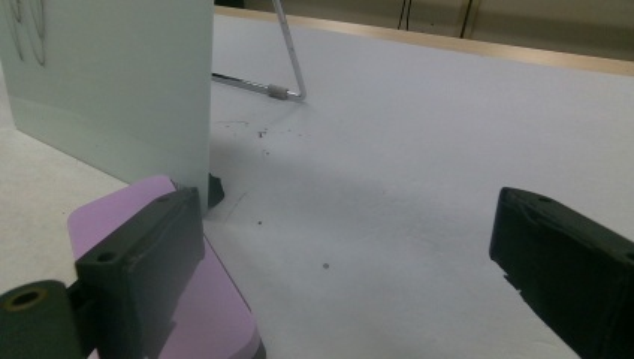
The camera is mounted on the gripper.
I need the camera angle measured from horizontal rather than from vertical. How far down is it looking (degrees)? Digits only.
42
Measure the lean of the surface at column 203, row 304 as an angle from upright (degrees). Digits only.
89
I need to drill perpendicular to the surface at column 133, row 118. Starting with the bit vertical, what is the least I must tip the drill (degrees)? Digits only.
69
